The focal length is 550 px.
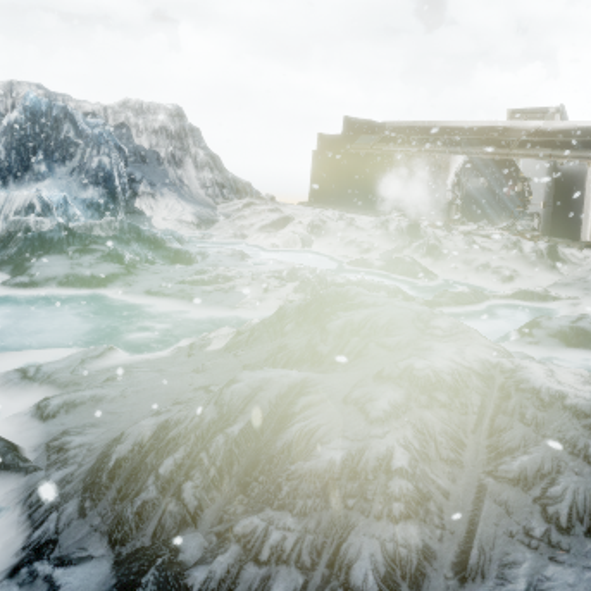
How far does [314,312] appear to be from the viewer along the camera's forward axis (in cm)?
687

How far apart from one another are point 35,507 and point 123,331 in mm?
5143

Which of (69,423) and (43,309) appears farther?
(43,309)

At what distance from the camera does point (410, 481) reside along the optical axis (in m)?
3.78

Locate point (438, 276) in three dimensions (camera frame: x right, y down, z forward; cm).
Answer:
(422, -64, 1613)

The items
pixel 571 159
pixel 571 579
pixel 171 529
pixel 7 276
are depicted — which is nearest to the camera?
pixel 571 579

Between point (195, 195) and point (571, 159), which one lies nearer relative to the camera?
point (571, 159)

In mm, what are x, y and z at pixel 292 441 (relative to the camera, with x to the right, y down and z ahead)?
(-12, 996, 4184)

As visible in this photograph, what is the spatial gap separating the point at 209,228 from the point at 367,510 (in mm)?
19869

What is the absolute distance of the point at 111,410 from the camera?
6221 mm

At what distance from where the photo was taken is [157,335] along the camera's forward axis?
31.7 feet

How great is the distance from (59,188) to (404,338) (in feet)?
64.1

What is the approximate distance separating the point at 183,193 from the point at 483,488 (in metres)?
23.6

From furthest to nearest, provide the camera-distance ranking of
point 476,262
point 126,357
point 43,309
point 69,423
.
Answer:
point 476,262 → point 43,309 → point 126,357 → point 69,423

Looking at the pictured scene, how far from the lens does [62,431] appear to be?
6.00 m

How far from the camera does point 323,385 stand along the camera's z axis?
4819 millimetres

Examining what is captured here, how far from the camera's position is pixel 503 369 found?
485 centimetres

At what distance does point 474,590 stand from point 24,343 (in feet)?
26.9

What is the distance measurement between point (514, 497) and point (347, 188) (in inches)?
926

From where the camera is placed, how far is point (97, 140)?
2386cm

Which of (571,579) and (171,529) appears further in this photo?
(171,529)

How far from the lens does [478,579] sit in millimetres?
3355

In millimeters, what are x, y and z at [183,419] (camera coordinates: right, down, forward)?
(-908, 968, 4872)
